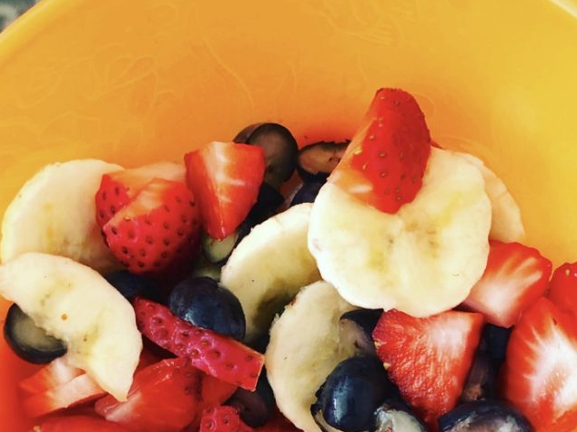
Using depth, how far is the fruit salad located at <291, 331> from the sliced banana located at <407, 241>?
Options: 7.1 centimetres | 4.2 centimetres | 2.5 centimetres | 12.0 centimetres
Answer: 2.5 centimetres
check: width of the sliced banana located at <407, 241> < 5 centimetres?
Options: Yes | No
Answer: Yes
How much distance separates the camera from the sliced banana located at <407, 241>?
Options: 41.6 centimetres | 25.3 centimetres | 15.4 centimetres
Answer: 25.3 centimetres
